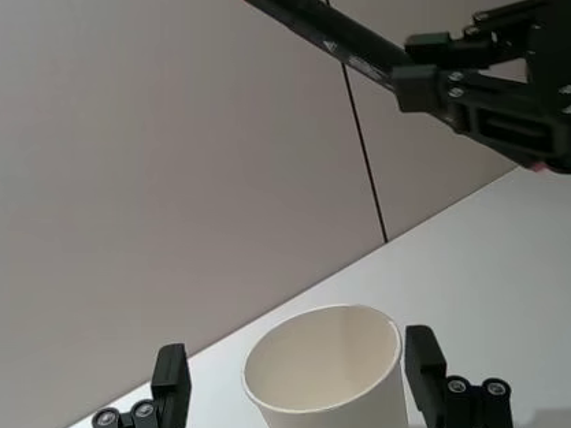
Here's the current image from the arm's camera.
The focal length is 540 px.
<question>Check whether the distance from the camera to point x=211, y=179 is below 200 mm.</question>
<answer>no</answer>
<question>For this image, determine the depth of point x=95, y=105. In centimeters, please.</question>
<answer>43.8 cm</answer>
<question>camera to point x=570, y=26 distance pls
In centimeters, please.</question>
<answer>17.6 cm</answer>
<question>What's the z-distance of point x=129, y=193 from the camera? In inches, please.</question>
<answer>18.5 in</answer>
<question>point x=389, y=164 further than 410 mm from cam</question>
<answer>yes</answer>
